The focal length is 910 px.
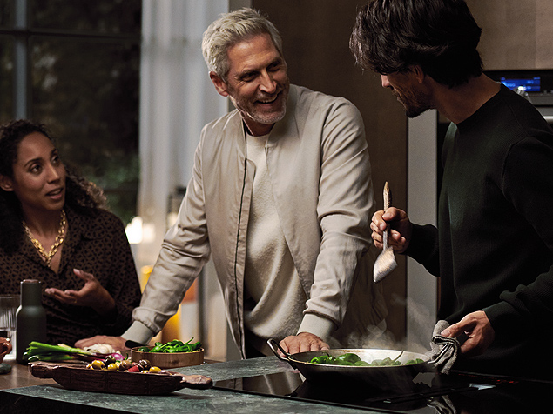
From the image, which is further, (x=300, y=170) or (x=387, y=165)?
(x=387, y=165)

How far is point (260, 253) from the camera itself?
7.77 ft

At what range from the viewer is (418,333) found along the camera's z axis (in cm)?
341

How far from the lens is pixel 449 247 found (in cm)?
187

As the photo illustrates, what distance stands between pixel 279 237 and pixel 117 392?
963 millimetres

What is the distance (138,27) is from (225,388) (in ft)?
19.4

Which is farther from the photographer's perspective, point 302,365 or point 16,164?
point 16,164

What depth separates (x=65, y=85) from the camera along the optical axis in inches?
275

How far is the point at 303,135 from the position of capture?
2.37m

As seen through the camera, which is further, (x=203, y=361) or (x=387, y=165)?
(x=387, y=165)

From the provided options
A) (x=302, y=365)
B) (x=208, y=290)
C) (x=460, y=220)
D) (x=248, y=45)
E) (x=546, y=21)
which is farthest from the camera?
(x=208, y=290)

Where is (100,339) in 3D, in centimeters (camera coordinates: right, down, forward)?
(-45, 34, 230)

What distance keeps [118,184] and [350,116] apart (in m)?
4.80

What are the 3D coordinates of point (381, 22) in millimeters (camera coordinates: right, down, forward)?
(204, -359, 1771)

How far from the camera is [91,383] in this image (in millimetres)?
1470

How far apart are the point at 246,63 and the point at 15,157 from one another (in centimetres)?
81

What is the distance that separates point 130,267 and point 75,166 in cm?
40

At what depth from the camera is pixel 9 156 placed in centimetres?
267

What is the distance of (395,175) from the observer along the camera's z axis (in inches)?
130

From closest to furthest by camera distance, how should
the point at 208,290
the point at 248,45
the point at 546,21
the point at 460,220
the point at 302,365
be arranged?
the point at 302,365, the point at 460,220, the point at 248,45, the point at 546,21, the point at 208,290

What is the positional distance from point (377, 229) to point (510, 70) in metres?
1.52

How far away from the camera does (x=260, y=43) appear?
7.59 ft

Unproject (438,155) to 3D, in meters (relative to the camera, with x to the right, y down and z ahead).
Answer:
(0.57, -0.18, 3.24)
